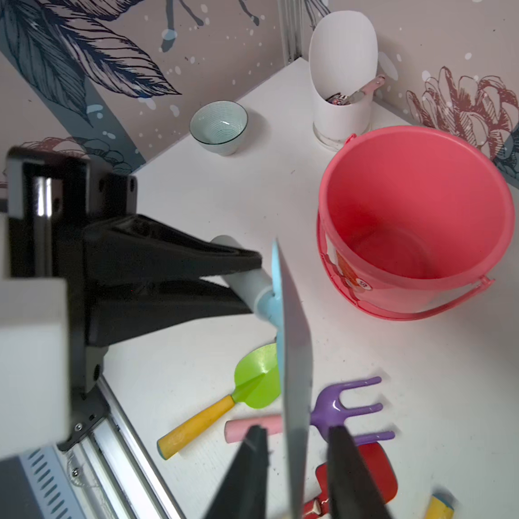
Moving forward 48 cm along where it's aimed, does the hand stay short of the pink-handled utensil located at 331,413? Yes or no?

No.

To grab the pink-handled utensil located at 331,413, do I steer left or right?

Right.

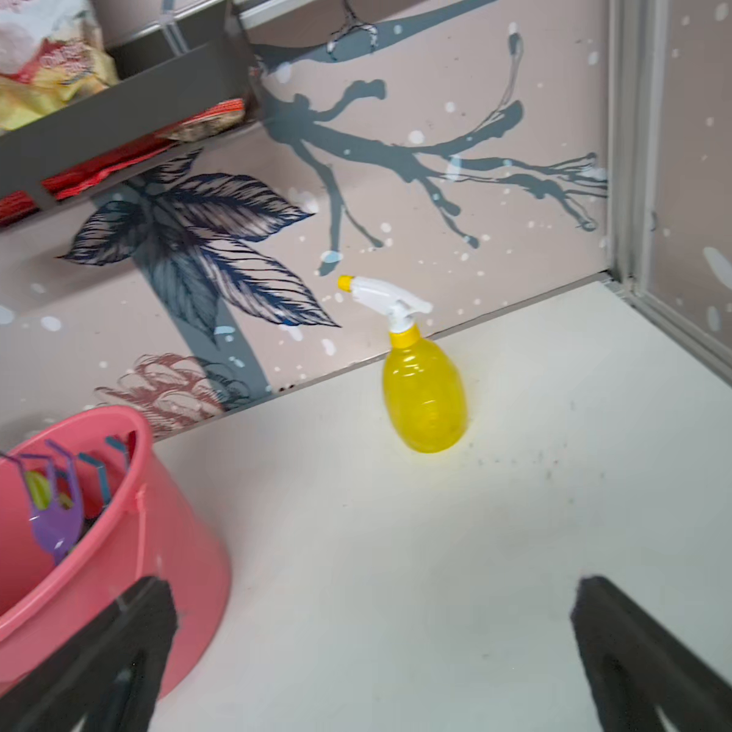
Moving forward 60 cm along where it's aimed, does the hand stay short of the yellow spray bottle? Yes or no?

No.

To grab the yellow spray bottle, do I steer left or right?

Right.

